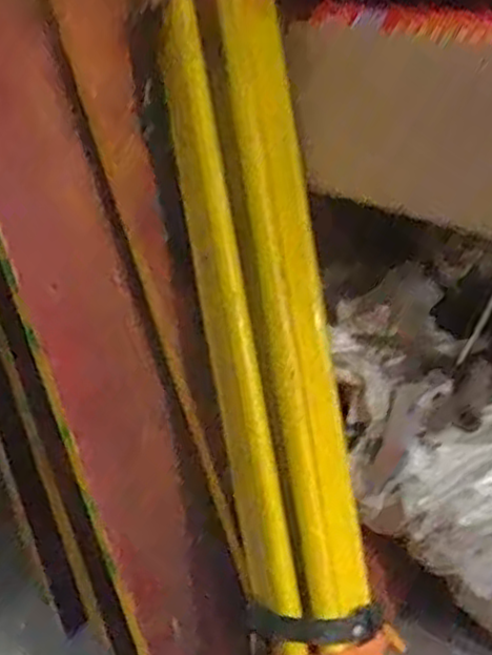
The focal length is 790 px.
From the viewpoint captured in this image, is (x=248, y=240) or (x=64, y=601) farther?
(x=64, y=601)

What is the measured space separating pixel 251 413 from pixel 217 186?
0.701 ft

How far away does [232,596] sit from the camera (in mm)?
801

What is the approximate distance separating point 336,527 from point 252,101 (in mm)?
395

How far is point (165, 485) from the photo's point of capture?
81.4 cm

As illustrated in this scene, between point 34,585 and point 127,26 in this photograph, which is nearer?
point 127,26

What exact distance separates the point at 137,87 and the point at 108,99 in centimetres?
3.2

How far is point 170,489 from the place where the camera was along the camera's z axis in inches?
31.96

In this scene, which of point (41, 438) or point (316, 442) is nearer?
point (316, 442)

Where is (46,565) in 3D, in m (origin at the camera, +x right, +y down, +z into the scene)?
(-0.264, 0.315, 1.022)

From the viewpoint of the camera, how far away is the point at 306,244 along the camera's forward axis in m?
0.758

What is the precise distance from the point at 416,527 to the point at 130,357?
0.395 m

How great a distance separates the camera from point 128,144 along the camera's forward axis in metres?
0.817

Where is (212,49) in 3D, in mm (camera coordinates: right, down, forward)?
(-31, -253, 747)

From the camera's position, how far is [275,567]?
71.6 centimetres

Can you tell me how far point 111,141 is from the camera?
2.717ft

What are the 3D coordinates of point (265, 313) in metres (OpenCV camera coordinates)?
(0.018, -0.012, 0.737)

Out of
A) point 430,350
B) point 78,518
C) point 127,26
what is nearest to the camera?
point 127,26

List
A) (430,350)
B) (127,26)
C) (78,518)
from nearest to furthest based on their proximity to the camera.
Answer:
(127,26) < (78,518) < (430,350)

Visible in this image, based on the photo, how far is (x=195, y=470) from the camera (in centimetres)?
81.3

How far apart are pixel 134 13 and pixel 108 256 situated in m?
0.250

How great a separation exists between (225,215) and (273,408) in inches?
7.29

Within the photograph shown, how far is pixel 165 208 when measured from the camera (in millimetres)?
793
